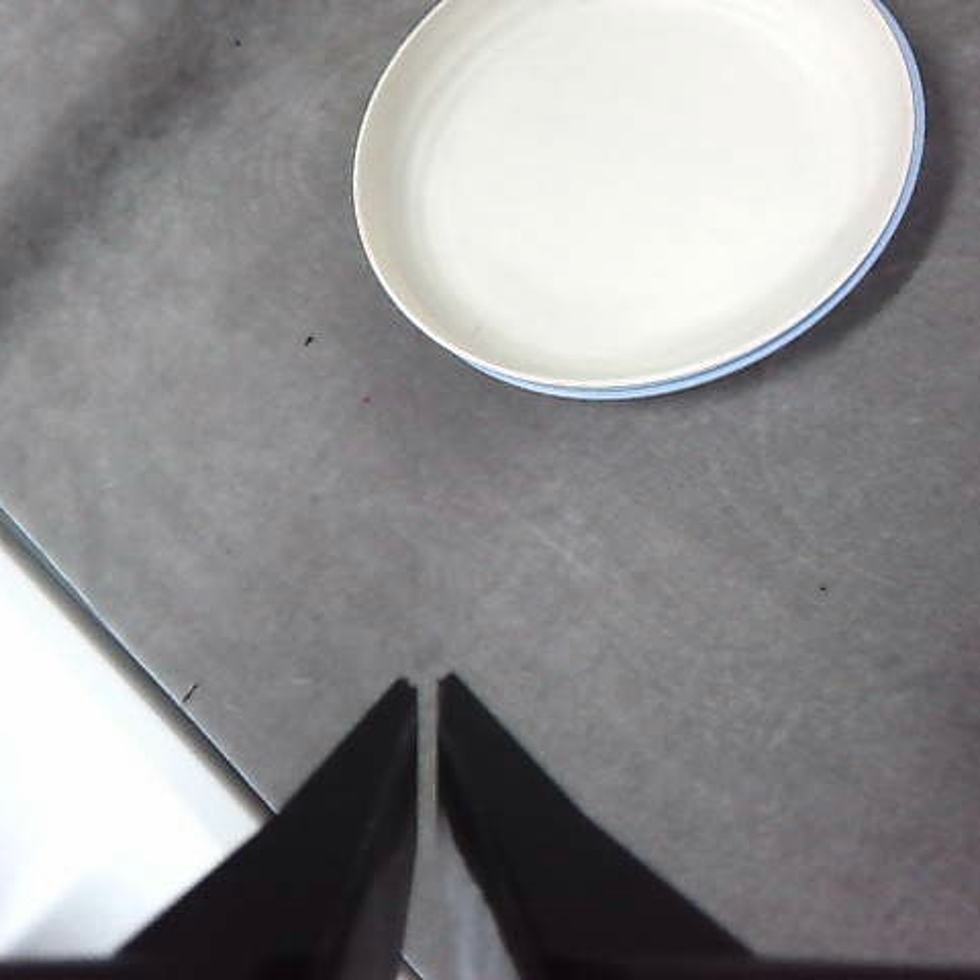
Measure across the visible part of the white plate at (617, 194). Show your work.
Actual size ≈ 20.5 cm
Edges: (356, 199), (907, 199)
Size in the image = 907 - 356 = 551 px
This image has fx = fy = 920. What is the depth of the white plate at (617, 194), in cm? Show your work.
Distance = focal length · actual size / size in the image = 920 · 20.5 / 551 = 34.2 cm
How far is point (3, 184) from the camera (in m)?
0.504
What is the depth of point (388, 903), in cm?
9.4
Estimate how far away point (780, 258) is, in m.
0.333
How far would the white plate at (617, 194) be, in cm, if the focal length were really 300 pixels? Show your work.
Distance = focal length · actual size / size in the image = 300 · 20.5 / 551 = 11.2 cm
